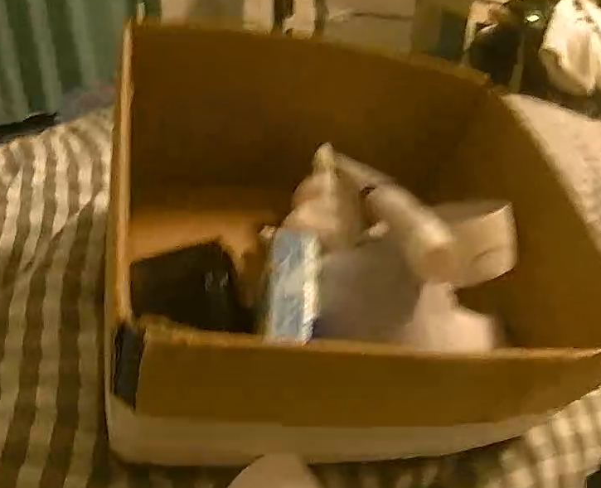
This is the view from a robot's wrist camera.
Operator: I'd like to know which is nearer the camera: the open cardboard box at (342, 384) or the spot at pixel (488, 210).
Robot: open cardboard box at (342, 384)
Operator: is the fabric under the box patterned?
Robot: yes, it has a checked pattern.
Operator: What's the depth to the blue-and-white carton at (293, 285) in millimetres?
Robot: 207
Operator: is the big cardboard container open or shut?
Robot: it's open at the top.
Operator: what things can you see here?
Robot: there's a cardboard box holding a dark item, a blue and white item and some pale whitish items, all on a checked cloth.
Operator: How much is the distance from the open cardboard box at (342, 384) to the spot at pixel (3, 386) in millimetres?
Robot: 159
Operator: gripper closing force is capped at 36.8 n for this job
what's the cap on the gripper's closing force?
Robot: it's capped at 36.8 n.
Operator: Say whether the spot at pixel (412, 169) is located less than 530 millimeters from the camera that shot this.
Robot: Yes
